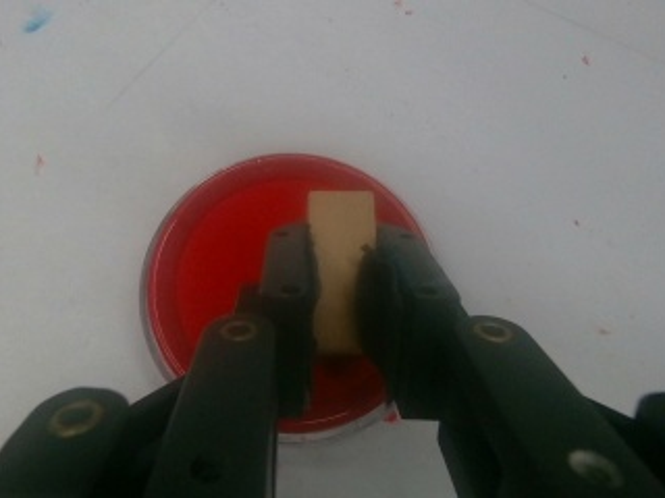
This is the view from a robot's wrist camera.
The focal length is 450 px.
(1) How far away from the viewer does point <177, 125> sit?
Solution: 14.7 centimetres.
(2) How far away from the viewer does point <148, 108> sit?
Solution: 14.8 centimetres.
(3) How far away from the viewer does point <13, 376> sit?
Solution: 11.4 centimetres.
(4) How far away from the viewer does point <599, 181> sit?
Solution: 15.9 centimetres.
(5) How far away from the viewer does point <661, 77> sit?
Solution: 18.0 centimetres.
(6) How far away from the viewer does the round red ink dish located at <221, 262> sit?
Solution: 11.8 centimetres.
